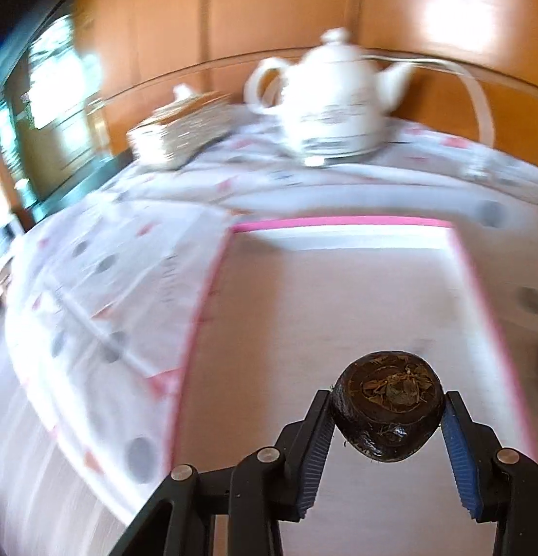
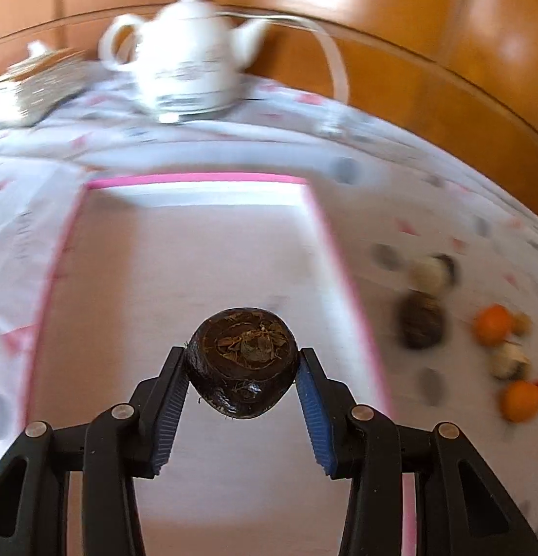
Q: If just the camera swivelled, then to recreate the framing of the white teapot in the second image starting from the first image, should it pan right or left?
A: right
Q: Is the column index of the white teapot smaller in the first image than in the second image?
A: no
